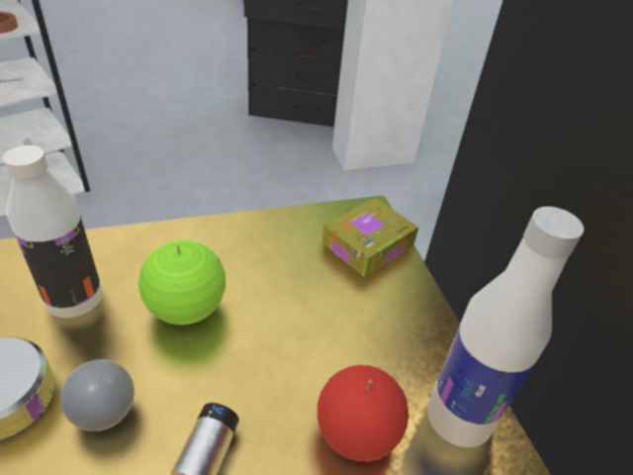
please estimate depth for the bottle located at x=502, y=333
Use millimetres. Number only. 355
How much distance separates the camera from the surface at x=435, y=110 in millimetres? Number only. 2492
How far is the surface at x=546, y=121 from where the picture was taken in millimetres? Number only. 536
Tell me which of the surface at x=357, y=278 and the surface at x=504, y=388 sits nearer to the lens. surface at x=504, y=388
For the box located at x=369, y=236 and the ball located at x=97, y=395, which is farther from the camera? box
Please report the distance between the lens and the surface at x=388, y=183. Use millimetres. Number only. 2015
